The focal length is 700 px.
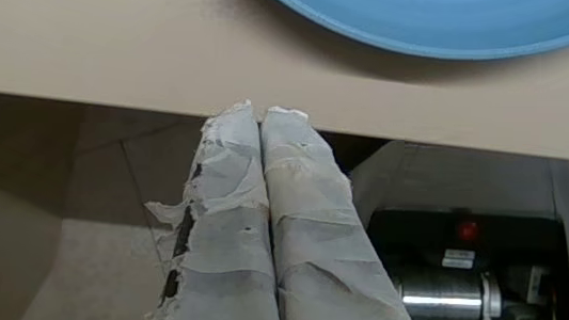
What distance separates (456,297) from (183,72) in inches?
33.09

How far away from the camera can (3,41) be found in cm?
21.1

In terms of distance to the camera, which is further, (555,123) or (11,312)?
(11,312)

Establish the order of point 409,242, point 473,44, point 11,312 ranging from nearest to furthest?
point 473,44, point 11,312, point 409,242

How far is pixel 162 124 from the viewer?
43.58 inches

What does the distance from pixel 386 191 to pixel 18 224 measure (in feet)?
1.519

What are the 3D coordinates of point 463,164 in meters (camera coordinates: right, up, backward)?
(0.226, -0.007, -0.916)

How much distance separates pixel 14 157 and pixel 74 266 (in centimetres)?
50.5

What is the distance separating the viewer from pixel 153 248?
3.748 feet

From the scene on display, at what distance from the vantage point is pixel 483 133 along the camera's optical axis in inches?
9.14

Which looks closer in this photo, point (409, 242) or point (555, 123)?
point (555, 123)

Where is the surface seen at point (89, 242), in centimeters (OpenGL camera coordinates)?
(-32.8, -13.9, -112.8)

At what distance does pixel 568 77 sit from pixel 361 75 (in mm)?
64

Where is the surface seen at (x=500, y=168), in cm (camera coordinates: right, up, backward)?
(27.2, -1.1, -91.8)

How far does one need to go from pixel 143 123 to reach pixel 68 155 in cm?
13.4

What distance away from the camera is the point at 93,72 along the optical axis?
216 millimetres

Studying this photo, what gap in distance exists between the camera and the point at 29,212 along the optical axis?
0.802 m

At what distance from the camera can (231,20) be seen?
0.218 metres

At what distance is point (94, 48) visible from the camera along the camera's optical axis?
0.214 m

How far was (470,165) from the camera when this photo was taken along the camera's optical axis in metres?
0.917

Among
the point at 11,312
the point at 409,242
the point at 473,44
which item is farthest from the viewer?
the point at 409,242
